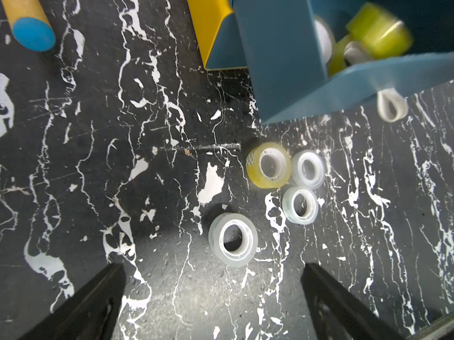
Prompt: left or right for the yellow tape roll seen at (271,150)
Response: right

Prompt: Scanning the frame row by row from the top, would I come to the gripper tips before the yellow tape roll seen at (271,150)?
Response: no

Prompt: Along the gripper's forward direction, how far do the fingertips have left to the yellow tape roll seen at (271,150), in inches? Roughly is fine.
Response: roughly 5 inches

